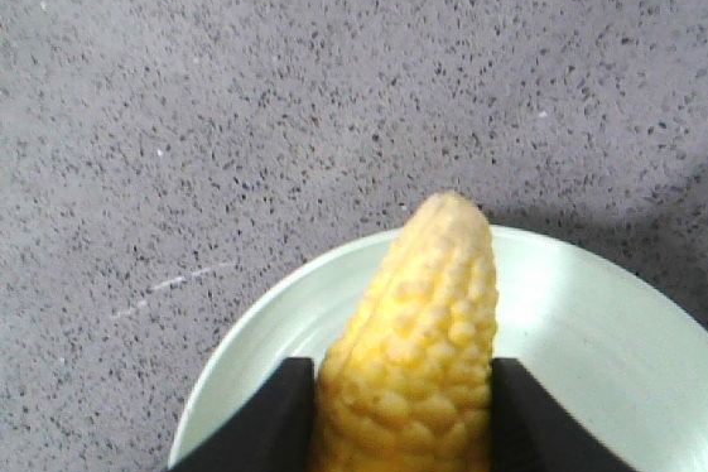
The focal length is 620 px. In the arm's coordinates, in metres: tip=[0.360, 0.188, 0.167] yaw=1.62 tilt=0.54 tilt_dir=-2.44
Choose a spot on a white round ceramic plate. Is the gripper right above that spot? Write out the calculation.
White round ceramic plate: at (612, 348)
Going straight down, the gripper lands at: (405, 407)
Gap right in the image ≈ 0.037 m
Gap up in the image ≈ 0.004 m
Image right, in the arm's axes = (cos(yaw), sin(yaw)) = (cos(1.62), sin(1.62)) = (-0.049, 0.999)
Image up, in the arm's axes = (-sin(yaw), cos(yaw)) = (-0.999, -0.049)
Move = gap right × image right + gap up × image up = 0.037 × (-0.049, 0.999) + 0.004 × (-0.999, -0.049) = (-0.006, 0.037) m
Goal = tip + move = (0.360, 0.188) + (-0.006, 0.037) = (0.354, 0.225) m
Length of the move = √((-0.006)² + 0.037²) = 0.037 m
Lined up (within 0.02 m)? 0.037 ≥ 0.02, so no
